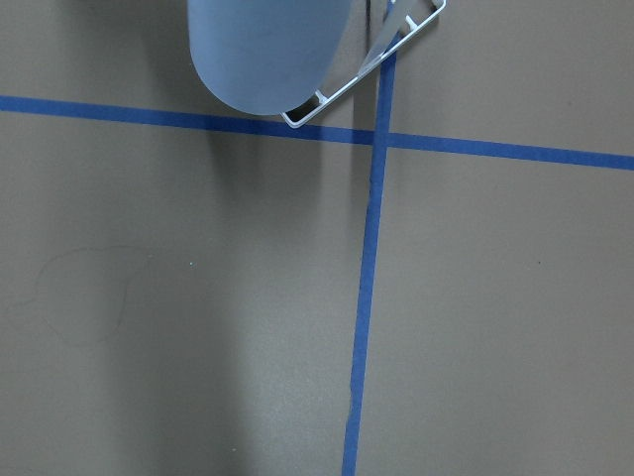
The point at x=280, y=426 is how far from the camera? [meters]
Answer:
about 0.334 m
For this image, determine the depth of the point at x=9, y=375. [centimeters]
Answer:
about 31.8 cm
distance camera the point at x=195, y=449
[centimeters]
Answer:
about 33.1 cm
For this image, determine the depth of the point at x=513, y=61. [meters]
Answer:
about 0.322 m
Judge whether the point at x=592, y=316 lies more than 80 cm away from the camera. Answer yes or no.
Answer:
no
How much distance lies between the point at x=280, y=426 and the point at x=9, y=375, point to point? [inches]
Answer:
about 7.6 in
